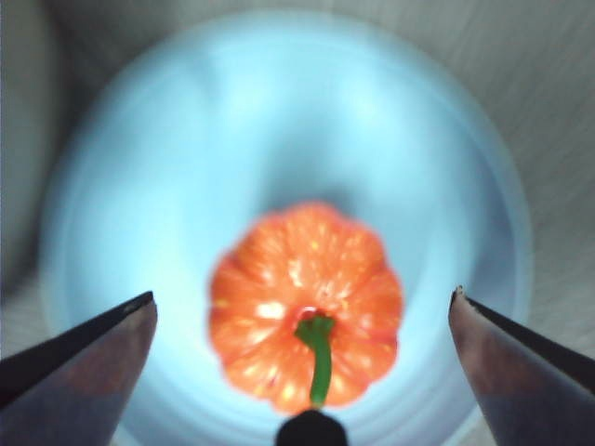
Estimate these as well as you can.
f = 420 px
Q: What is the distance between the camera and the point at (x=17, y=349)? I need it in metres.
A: 0.21 metres
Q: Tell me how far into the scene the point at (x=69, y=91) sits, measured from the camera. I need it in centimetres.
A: 21 centimetres
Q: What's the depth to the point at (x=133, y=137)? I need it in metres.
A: 0.19 metres
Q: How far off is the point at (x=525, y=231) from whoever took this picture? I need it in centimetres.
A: 20 centimetres
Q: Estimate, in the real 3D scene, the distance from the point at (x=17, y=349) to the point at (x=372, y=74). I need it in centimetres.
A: 22 centimetres
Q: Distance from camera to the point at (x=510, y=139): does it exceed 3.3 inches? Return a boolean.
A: True
